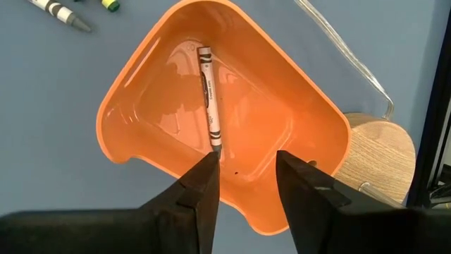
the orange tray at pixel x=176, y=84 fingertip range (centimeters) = 9.5
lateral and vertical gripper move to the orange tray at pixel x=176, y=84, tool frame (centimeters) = left 4.8, up 2.5
